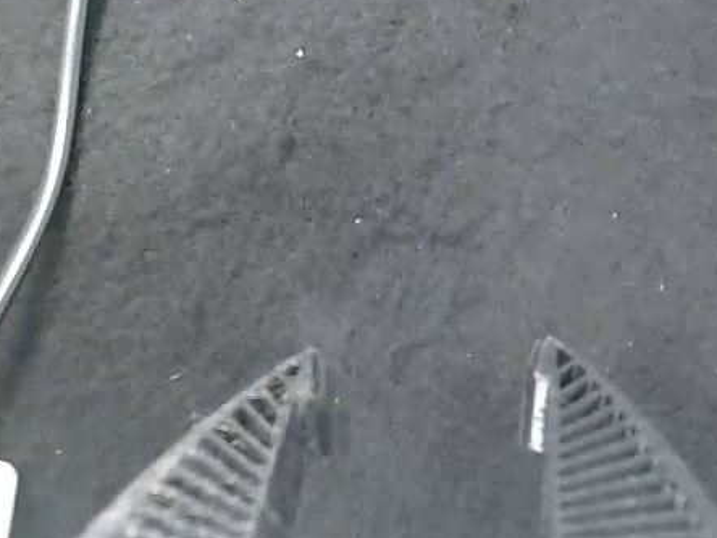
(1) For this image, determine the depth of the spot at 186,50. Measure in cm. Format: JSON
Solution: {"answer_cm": 18.3}
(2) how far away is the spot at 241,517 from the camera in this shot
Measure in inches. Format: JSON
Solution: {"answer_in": 3.6}
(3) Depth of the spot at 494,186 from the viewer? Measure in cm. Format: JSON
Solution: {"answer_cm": 16.9}
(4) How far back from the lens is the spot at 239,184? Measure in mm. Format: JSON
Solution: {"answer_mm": 174}
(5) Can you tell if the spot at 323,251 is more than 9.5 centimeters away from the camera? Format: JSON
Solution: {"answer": true}
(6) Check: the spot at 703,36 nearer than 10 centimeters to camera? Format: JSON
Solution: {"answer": false}
